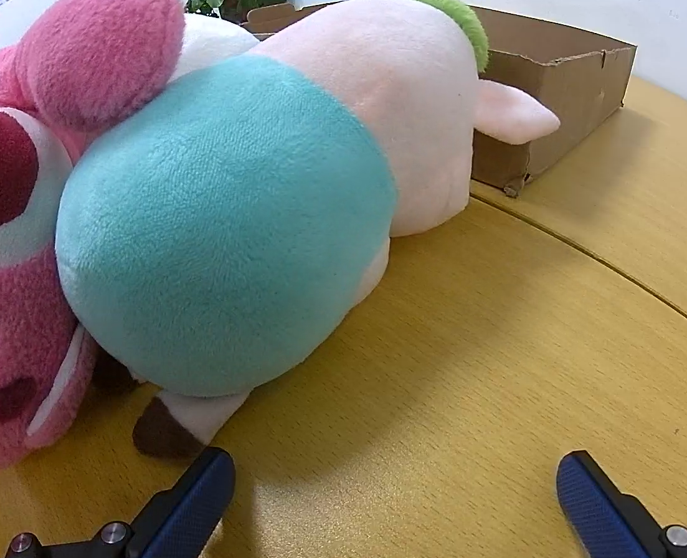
the point at (x=499, y=409) observed depth = 11.4 cm
extra depth of the point at (x=545, y=126) over the point at (x=579, y=455) = 5.6 cm
distance from the point at (x=545, y=126) to the point at (x=499, y=409) = 11.9 cm
the point at (x=271, y=154) depth estimate = 8.5 cm
